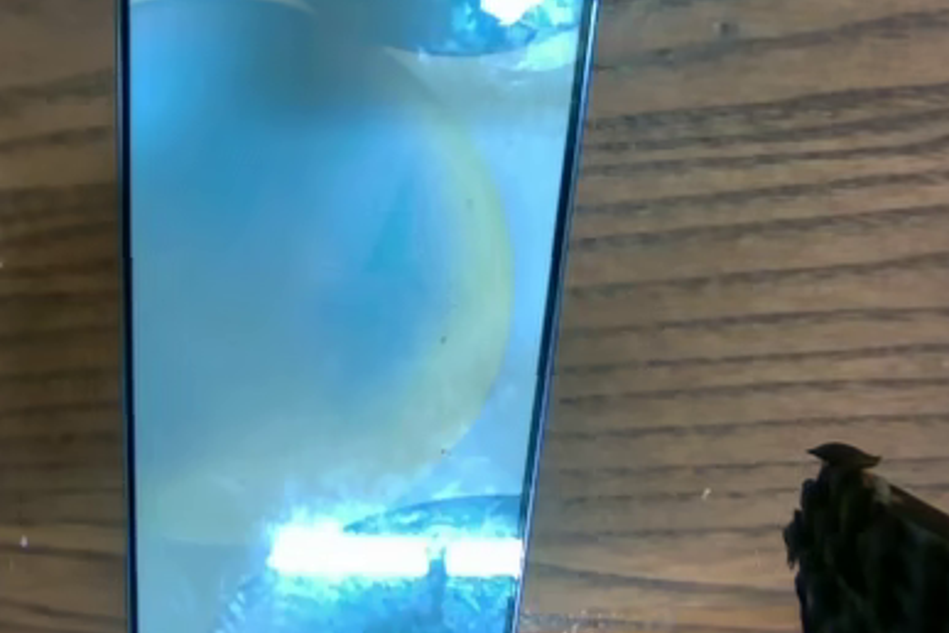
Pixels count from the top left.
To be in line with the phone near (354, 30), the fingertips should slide 0.001m to the left.
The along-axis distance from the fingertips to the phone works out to 0.055m.
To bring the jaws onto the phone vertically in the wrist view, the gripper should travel 0.045m up.
